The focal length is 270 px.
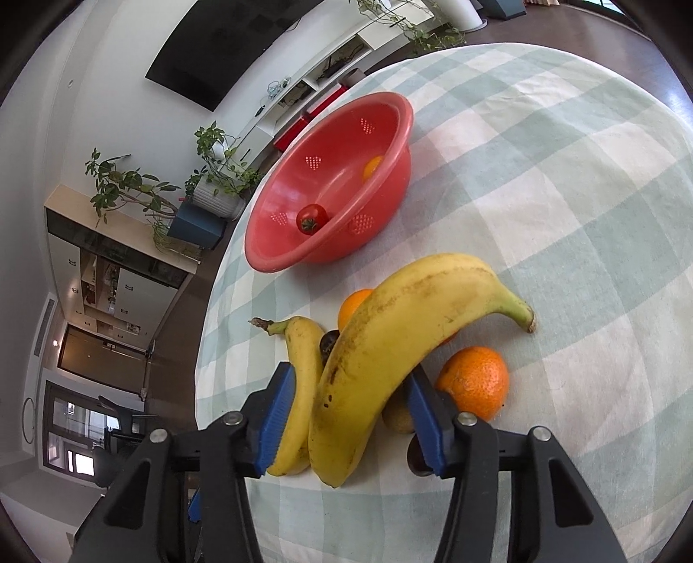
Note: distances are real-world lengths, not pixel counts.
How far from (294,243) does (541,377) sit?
23.8cm

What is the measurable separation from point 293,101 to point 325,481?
231.2 cm

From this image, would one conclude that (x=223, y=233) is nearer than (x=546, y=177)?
No

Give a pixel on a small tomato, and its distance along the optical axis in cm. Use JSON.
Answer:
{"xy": [311, 219], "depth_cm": 24.6}

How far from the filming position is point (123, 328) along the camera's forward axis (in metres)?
3.567

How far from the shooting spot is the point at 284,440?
6.58 inches

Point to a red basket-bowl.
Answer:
(390,130)

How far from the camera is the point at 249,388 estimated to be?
266 millimetres

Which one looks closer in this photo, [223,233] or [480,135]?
[480,135]

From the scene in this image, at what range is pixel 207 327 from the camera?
42.1 cm

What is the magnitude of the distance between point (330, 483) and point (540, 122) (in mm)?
292

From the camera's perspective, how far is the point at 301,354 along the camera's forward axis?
0.185 m

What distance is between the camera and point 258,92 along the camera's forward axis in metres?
1.542

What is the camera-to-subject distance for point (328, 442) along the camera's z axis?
0.387 ft

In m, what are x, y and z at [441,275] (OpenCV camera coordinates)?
(0.035, -0.009, 0.094)

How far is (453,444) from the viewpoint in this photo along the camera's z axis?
0.069 meters

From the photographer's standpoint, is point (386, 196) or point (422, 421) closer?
point (422, 421)

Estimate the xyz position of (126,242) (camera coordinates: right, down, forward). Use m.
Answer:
(-2.460, -0.645, 2.133)

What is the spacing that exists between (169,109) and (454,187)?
250.8 cm

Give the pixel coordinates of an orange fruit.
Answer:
[373, 168]
